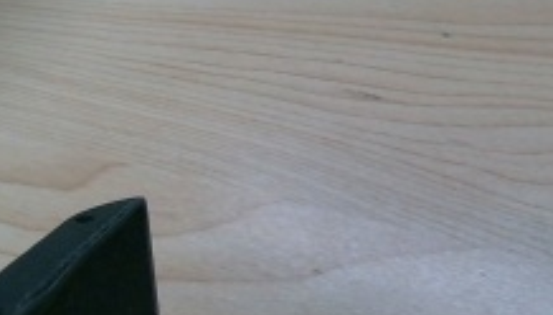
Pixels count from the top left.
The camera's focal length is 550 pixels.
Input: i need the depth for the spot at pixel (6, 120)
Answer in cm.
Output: Approx. 20.3 centimeters
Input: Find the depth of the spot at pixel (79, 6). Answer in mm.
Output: Approx. 235 millimeters
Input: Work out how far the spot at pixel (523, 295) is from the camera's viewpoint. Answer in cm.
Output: Approx. 12.1 centimeters
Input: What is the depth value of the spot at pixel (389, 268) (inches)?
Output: Approx. 5.3 inches
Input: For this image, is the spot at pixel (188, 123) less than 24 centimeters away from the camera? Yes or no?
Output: Yes
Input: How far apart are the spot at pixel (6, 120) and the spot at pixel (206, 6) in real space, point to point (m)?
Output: Approx. 0.081 meters
